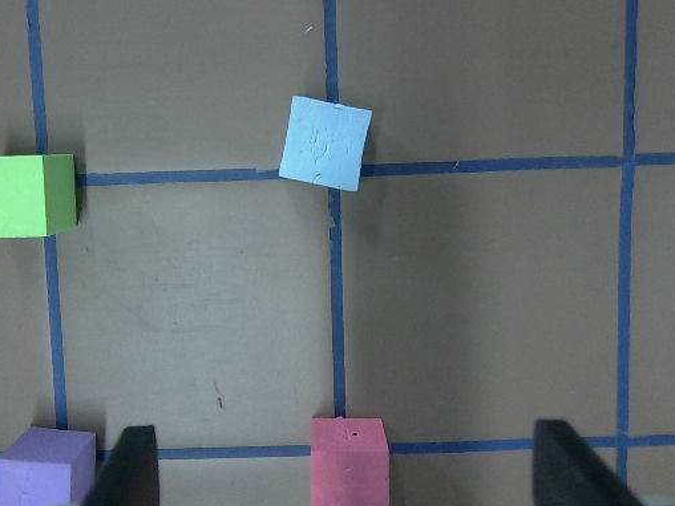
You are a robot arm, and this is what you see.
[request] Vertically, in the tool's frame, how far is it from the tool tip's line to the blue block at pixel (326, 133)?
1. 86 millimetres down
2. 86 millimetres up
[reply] 2
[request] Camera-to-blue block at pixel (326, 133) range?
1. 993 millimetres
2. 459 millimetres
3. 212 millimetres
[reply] 2
